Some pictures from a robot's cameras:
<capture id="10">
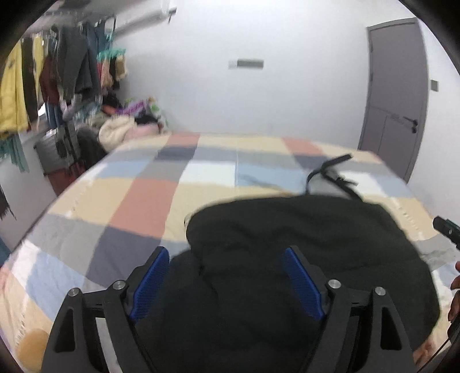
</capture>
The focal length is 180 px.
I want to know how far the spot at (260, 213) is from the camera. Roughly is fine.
25 cm
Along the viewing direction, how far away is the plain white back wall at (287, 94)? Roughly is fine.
147 cm
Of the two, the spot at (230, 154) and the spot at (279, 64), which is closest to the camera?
the spot at (230, 154)
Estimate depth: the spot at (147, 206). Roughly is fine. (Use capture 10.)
47 cm
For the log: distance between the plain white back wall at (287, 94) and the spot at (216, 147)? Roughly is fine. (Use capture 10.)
122 cm
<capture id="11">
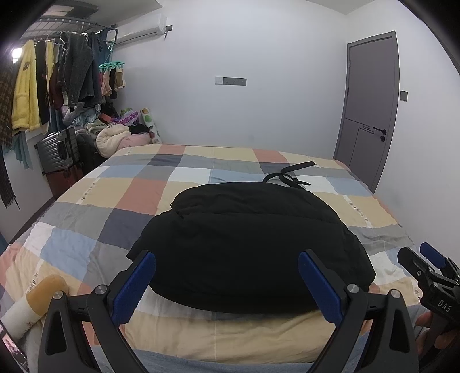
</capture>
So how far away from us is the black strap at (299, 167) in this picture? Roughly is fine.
95 cm
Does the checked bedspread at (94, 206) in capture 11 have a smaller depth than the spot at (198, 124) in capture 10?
yes
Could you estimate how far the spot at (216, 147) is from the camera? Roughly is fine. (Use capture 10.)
82 cm
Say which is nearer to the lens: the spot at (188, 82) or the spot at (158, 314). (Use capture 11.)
the spot at (158, 314)
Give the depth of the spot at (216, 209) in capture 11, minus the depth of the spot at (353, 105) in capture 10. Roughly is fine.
-98 cm
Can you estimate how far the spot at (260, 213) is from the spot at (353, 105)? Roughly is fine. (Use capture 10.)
201 cm
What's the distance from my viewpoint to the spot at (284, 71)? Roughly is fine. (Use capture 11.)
149 cm
